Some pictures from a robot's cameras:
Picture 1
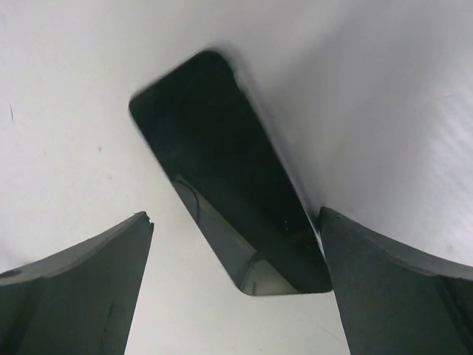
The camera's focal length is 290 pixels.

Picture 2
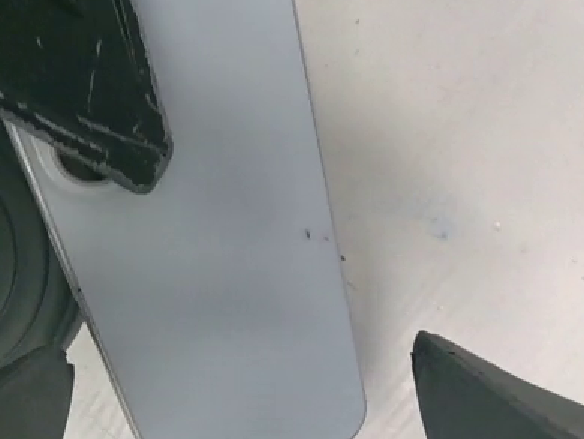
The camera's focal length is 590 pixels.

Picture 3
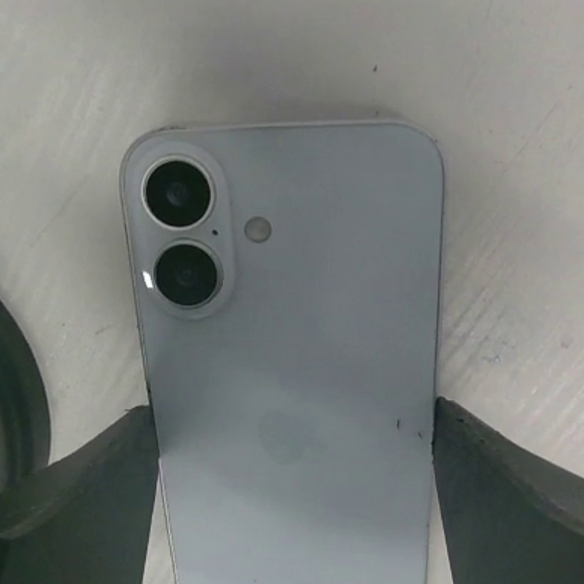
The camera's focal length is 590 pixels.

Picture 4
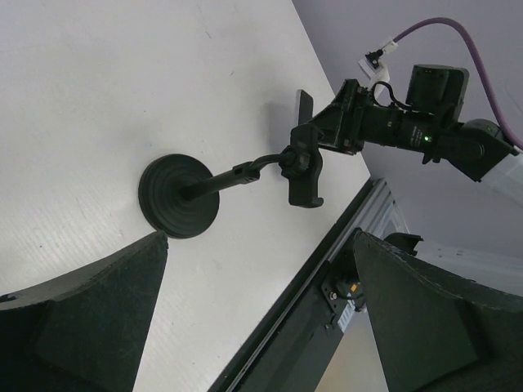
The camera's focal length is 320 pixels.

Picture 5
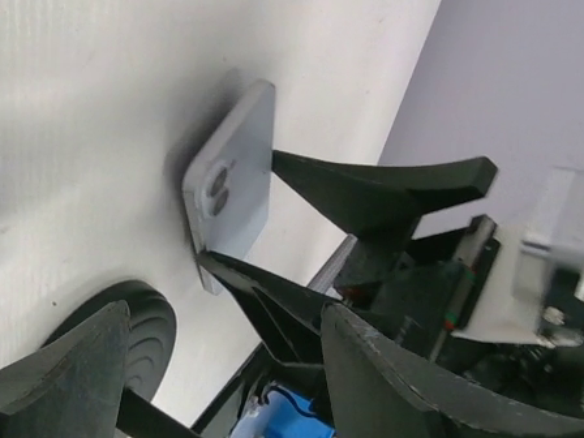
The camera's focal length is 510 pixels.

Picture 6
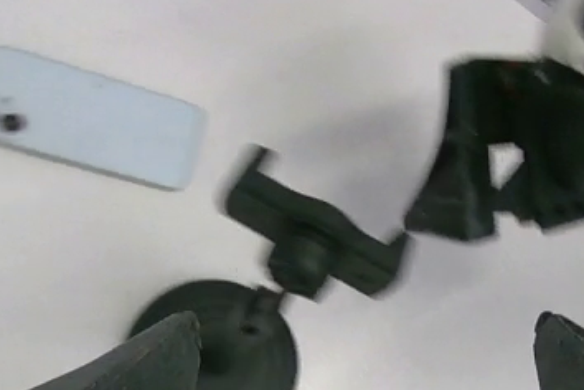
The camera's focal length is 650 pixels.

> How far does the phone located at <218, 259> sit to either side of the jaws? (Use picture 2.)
0.006m to the left
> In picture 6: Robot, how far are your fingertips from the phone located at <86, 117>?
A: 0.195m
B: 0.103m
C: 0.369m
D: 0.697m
C
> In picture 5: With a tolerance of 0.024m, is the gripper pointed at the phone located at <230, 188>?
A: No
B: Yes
A
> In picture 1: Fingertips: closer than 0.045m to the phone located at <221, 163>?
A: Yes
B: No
A
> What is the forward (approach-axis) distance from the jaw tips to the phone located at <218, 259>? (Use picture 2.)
0.017m
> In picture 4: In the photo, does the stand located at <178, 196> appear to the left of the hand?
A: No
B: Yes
B
